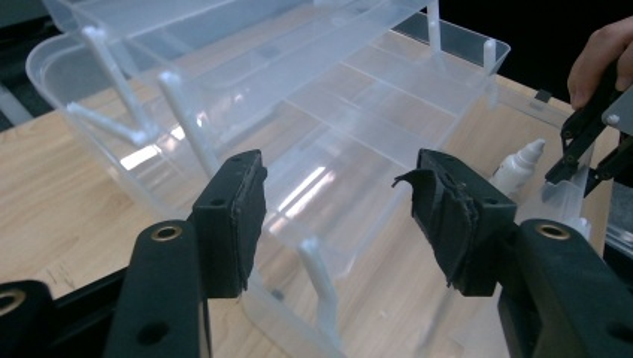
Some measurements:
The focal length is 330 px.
Prompt: Along the camera's optical axis, how much farther is point (x=27, y=41) than the small white bottle seen at (x=517, y=164)?
Response: 126.2 cm

Prompt: Can you tell me whether point (x=509, y=243) or point (x=462, y=152) is closer to the camera?
Response: point (x=509, y=243)

Prompt: what depth is point (x=557, y=105) at
Response: 51.3 cm

